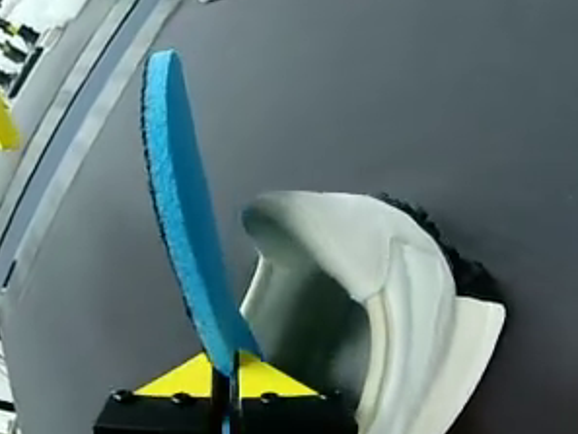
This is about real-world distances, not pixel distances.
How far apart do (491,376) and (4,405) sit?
1.738m

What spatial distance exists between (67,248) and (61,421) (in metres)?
0.249

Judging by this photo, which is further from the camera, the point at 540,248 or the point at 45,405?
the point at 45,405

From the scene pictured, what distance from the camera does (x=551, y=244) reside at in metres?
0.169

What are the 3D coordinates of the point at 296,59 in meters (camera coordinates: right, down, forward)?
(0.010, -0.141, 0.348)

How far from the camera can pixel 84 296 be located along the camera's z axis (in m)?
0.424

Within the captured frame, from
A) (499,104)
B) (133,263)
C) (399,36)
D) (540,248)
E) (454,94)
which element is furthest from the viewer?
(133,263)

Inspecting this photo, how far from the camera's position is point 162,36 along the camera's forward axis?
0.605m

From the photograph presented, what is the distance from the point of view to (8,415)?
200.9cm

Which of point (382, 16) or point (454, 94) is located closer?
point (454, 94)

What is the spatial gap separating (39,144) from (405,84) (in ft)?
3.262

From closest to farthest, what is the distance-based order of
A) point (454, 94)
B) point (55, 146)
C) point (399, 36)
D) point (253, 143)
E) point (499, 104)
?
1. point (499, 104)
2. point (454, 94)
3. point (399, 36)
4. point (253, 143)
5. point (55, 146)

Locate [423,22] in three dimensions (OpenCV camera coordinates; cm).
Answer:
(10.5, -14.3, 27.1)

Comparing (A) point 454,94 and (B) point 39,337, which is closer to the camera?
(A) point 454,94

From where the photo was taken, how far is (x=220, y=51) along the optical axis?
447mm

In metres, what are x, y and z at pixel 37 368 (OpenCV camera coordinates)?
(-0.325, 0.208, 0.442)

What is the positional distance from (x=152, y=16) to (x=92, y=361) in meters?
0.634

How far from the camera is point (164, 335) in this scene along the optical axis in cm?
31.3

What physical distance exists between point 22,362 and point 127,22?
0.839 m

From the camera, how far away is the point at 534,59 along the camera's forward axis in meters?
0.205

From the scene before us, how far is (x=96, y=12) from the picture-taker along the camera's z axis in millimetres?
1254

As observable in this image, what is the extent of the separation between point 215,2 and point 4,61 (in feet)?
11.803

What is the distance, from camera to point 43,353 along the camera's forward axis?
446 millimetres
